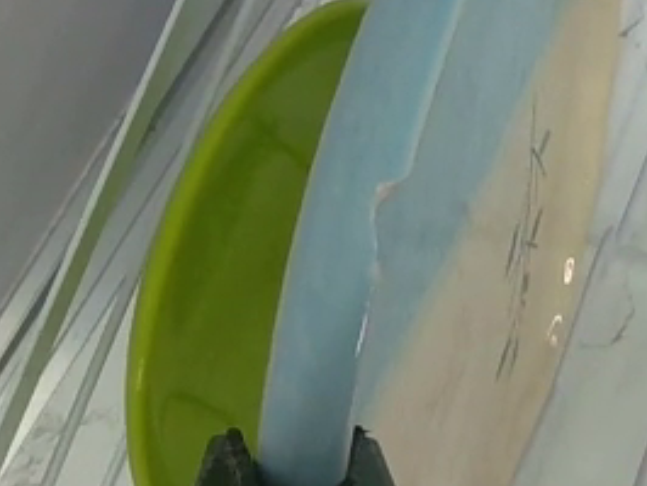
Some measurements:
**Which sits closer to the camera, the spot at 429,275 or the spot at 645,98, in this frame?**
spot at 429,275

**From where this photo was taken, how far away is the spot at 373,78, in inches? Digits only.**
5.0

**Estimate the distance between the camera and the spot at 434,61. (in inches) Digits only.**
5.0

**Is the spot at 1,69 farther from the camera than the spot at 319,365? (yes/no)**
yes

**Range to the spot at 339,407, in inches? Digits only.**
4.7

